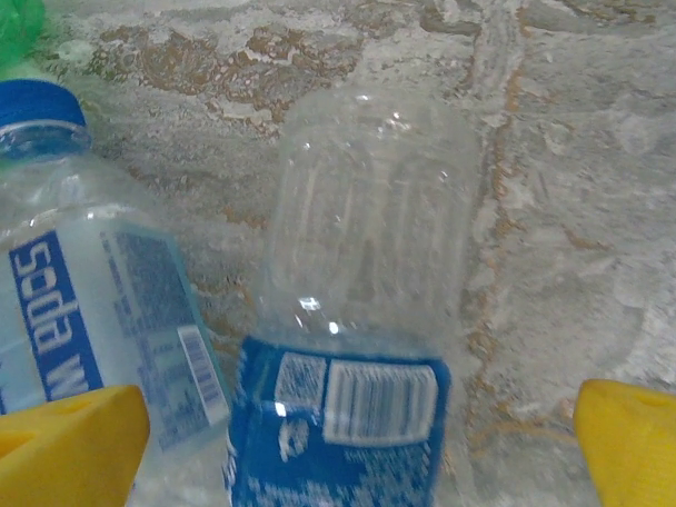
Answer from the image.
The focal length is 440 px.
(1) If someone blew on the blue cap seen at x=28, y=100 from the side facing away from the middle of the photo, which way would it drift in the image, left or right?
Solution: Right
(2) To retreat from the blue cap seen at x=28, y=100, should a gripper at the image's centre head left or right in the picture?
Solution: Right
